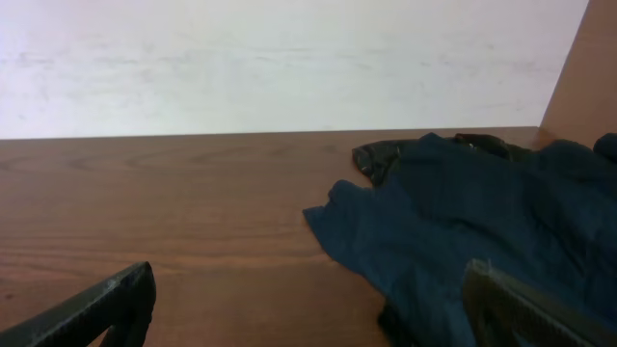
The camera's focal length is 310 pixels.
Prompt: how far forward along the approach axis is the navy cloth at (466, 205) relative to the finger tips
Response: Approx. 8.8 inches

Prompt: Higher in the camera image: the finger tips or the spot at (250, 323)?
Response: The finger tips

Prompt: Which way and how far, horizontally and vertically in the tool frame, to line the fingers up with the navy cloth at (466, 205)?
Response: 6.8 inches to the right, 4.1 inches down

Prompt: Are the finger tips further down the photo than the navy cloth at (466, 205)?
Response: Yes

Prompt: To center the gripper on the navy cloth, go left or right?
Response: Right

